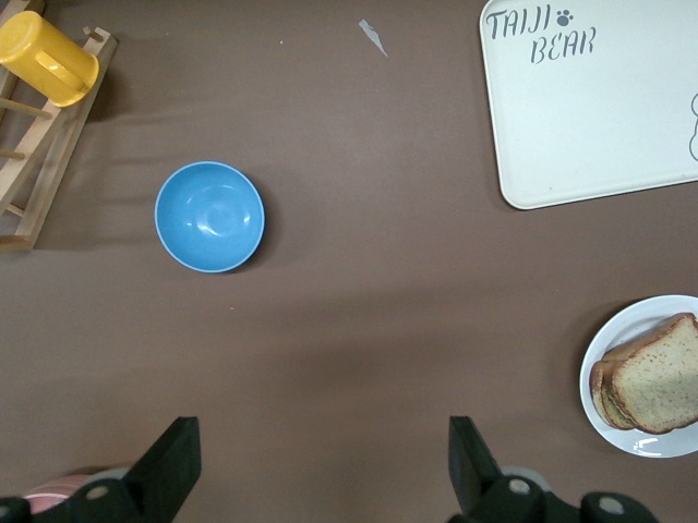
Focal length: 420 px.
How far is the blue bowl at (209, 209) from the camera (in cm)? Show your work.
Physical size ≈ 13.6 cm
Edge pixels: (209, 161), (209, 271)
Size in pixels = 271 - 161 = 110 px
Depth = focal length × physical size / size in pixels = 420 × 13.6 / 110 = 51.9 cm
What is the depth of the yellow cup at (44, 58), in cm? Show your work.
Physical size ≈ 6.5 cm
Edge pixels: (27, 82), (62, 35)
Size in pixels = √((62 - 27)² + (82 - 35)²) = 59 px
Depth = focal length × physical size / size in pixels = 420 × 6.5 / 59 = 46.3 cm
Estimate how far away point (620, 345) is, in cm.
54.9
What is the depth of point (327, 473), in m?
0.596
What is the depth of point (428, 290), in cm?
56.3
